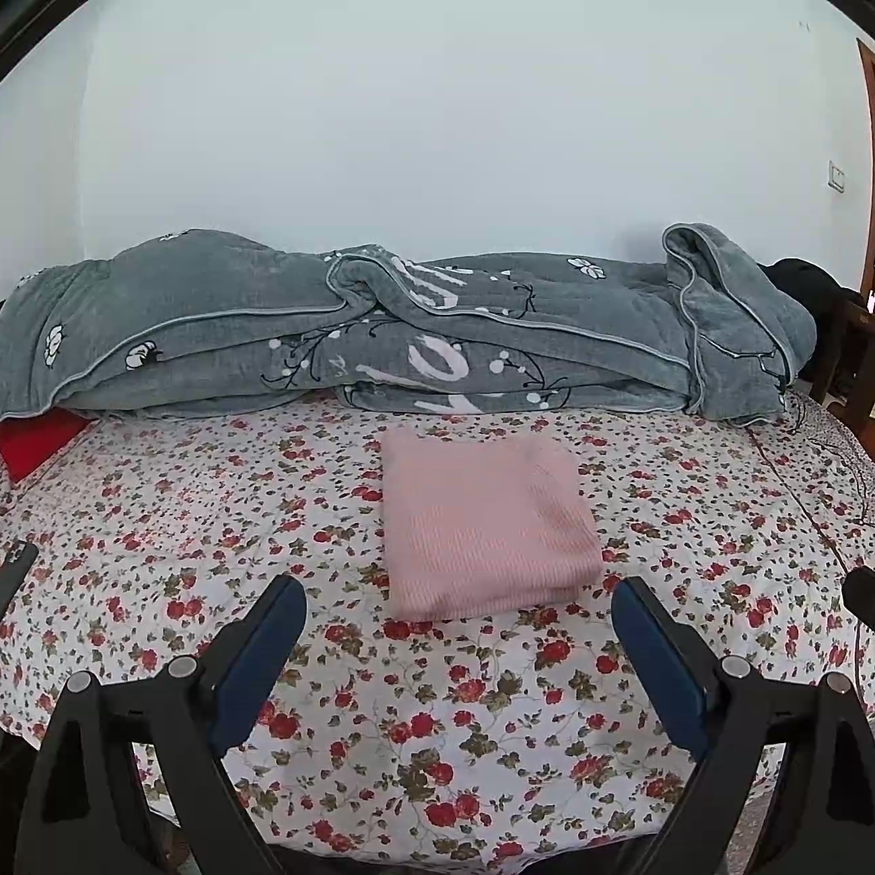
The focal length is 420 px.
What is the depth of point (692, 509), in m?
0.46
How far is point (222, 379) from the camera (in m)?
0.59
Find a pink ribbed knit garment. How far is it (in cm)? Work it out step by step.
Location: (489, 527)
Edge pixels: (383, 526), (591, 514)
Size in pixels = sqrt((591 - 383)**2 + (526 - 514)**2) = 208 px
Real size ~ 19.5 cm
Depth = focal length * real size / size in pixels = 420 * 19.5 / 208 = 39.4 cm
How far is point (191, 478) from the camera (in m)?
0.50
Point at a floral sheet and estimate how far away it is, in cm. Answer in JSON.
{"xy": [485, 742], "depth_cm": 26.1}
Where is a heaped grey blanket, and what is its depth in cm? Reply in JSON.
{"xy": [194, 323], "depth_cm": 53.1}
